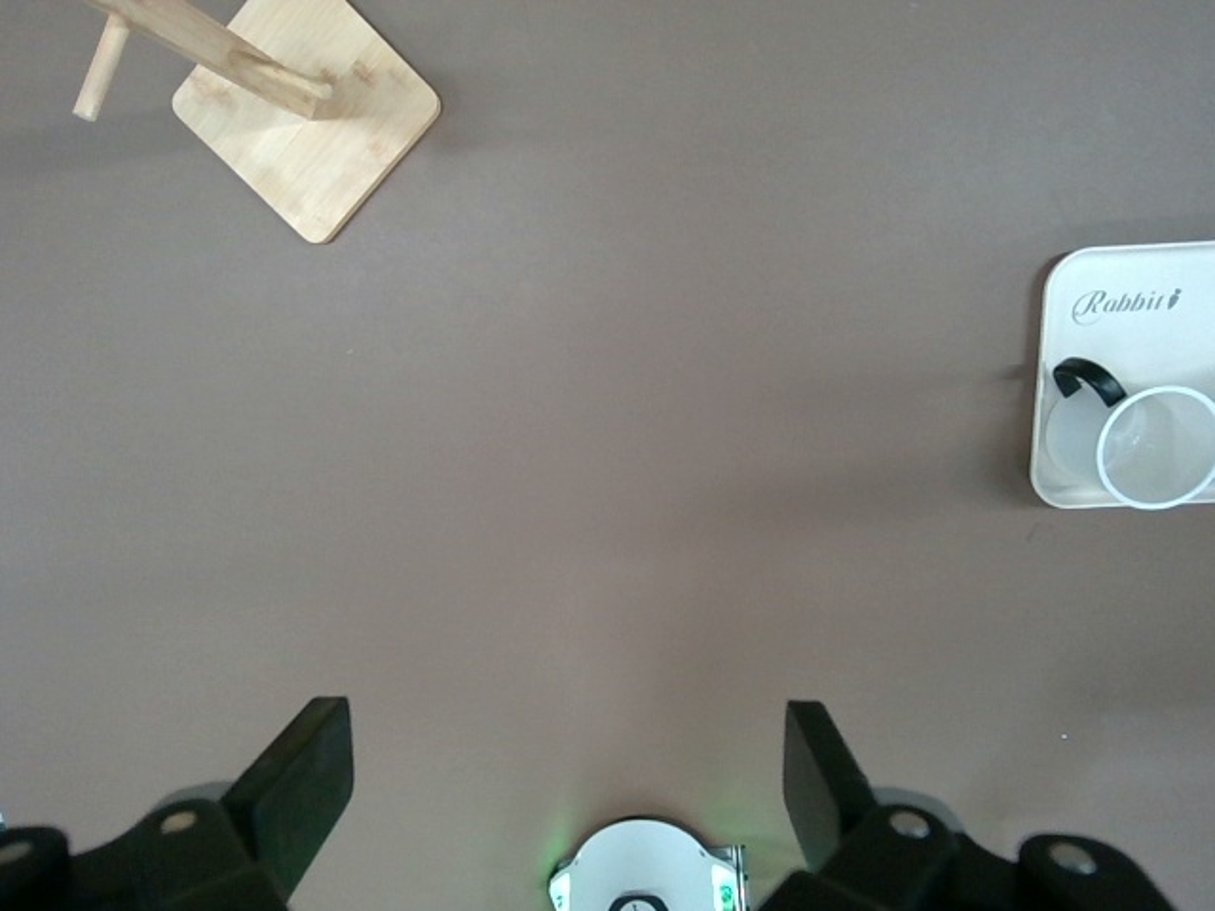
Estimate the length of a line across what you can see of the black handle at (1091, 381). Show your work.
Actual span ~ 5.8 cm
Edge pixels: (1052, 373), (1122, 388)
Apparent span = sqrt((1122 - 1052)**2 + (388 - 373)**2) = 72 px
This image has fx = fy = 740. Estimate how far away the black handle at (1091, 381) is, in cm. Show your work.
Depth = focal length * actual span / apparent span = 740 * 5.8 / 72 = 59.6 cm
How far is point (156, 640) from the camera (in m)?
0.70
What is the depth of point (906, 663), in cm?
68.8
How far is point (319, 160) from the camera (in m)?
0.60
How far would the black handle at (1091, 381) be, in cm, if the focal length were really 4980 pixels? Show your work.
Depth = focal length * actual span / apparent span = 4980 * 5.8 / 72 = 401.2 cm
